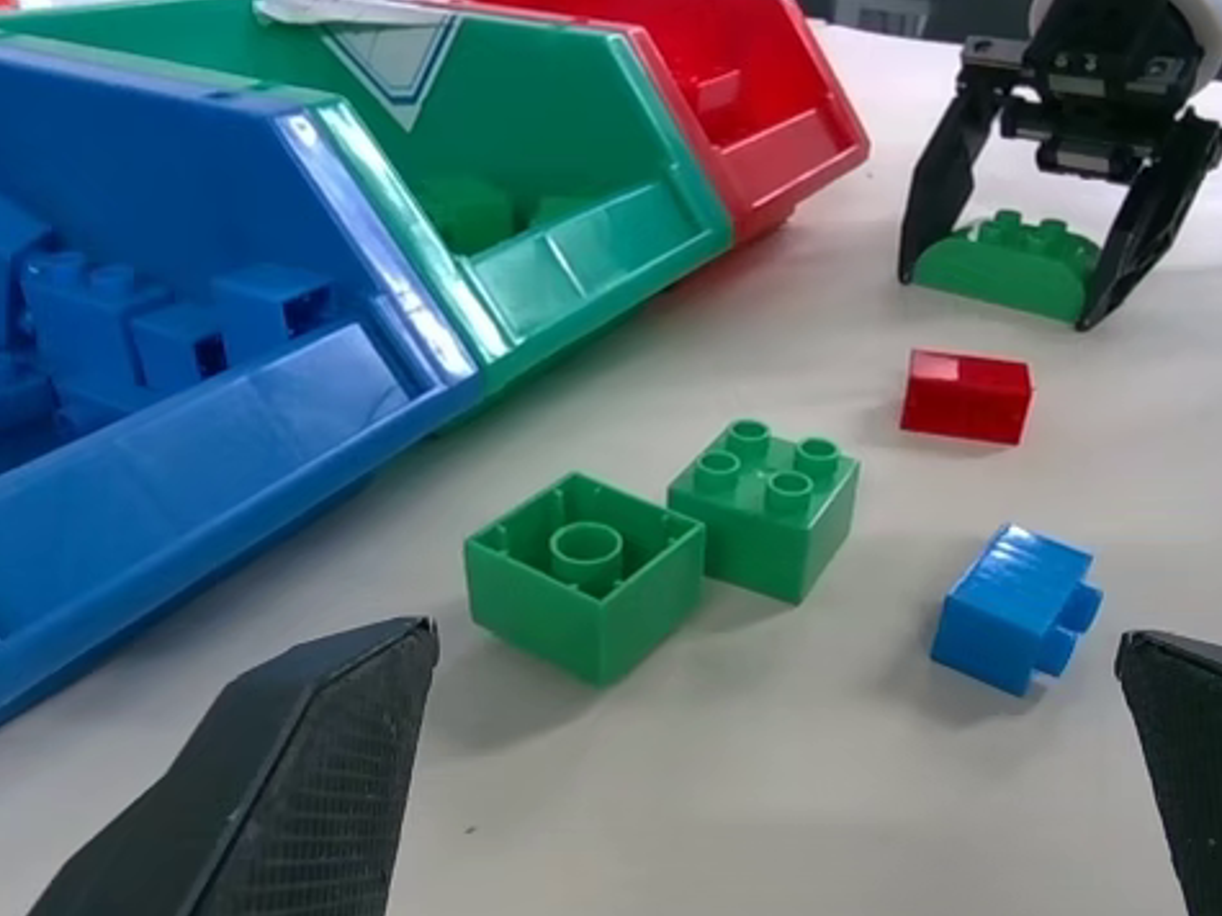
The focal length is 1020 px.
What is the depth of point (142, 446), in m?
0.17
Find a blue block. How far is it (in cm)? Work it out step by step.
Position in the image: (1014, 616)
Edge pixels: (957, 584), (1078, 635)
Span in pixels = sqrt((1078 - 957)^2 + (635 - 584)^2) = 131 px
True span: about 2.4 cm
Depth = focal length * true span / span in pixels = 1020 * 2.4 / 131 = 18.7 cm
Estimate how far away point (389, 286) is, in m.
0.20
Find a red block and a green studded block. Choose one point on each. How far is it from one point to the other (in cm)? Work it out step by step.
Red block: at (958, 397), depth: about 25.9 cm
Green studded block: at (1014, 263), depth: about 33.2 cm
Difference across the image: about 6.9 cm
Depth difference = 33.2 - 25.9 = 7.3 cm
Distance = sqrt(difference across the image^2 + depth difference^2) = sqrt(6.9^2 + 7.3^2) = 10.0 cm
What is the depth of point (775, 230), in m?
0.39
